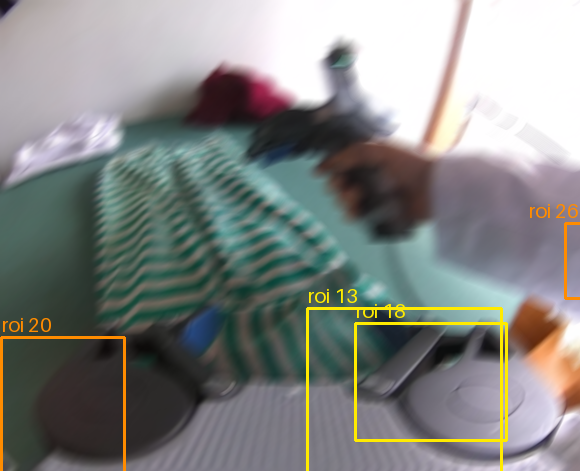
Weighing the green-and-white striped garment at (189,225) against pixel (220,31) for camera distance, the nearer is the green-and-white striped garment at (189,225).
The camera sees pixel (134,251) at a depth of two hundred twenty-two millimetres.
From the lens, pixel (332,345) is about one hundred eighty millimetres away.
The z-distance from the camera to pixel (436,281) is two hundred ninety millimetres.
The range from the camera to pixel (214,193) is three hundred nine millimetres.
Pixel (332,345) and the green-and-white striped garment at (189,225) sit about one hundred eighty-one millimetres from each other.
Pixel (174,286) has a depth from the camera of two hundred two millimetres.
